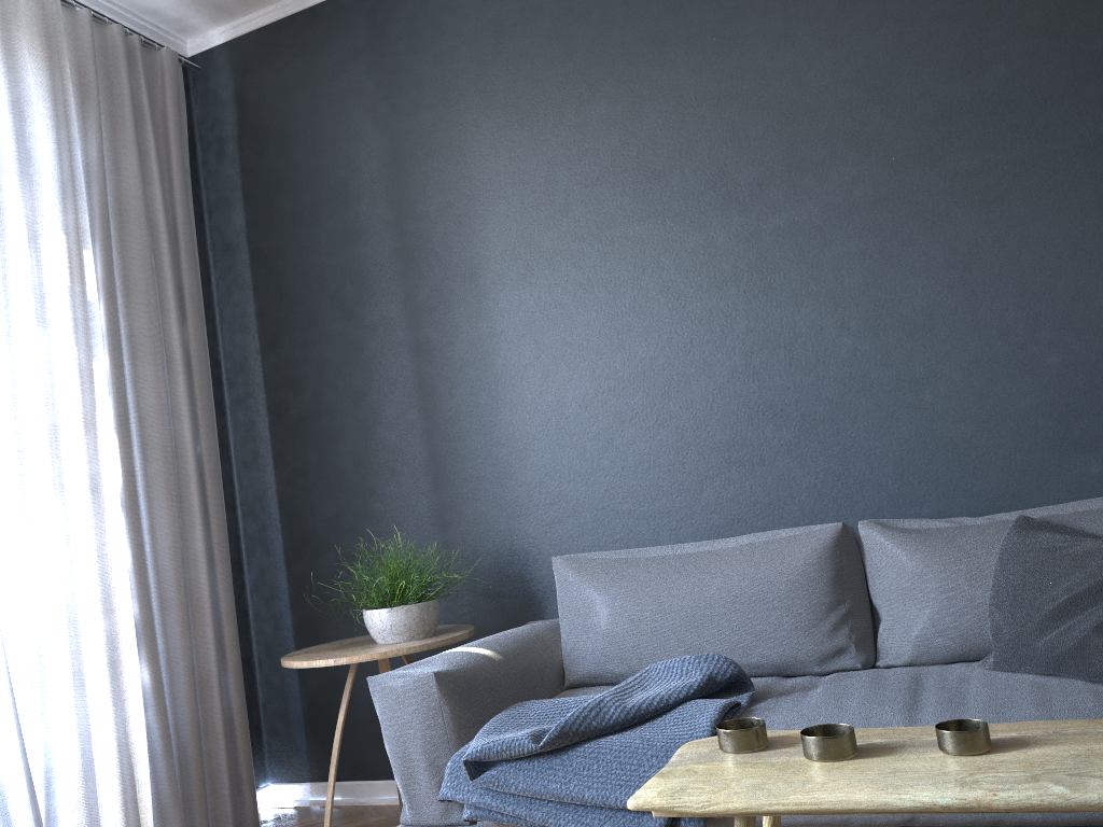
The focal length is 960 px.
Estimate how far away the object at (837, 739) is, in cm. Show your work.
Edges: (717, 739), (990, 739)
Real span ≈ 36.6 cm
Apparent span = 990 - 717 = 273 px
Depth = focal length · real span / apparent span = 960 · 36.6 / 273 = 128.7 cm
